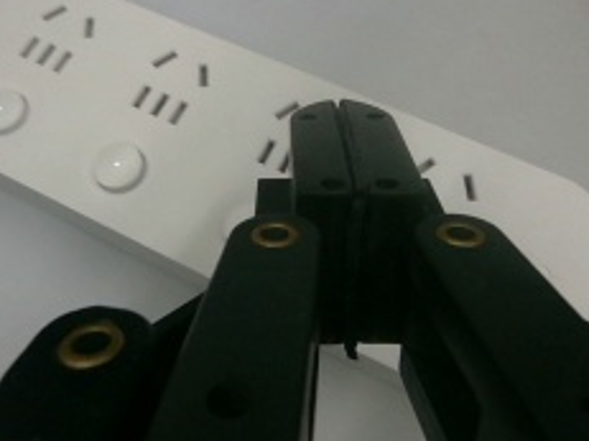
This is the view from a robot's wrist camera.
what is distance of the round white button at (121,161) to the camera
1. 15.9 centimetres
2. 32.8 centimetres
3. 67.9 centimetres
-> 1
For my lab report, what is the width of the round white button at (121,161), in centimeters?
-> 1.4 centimetres
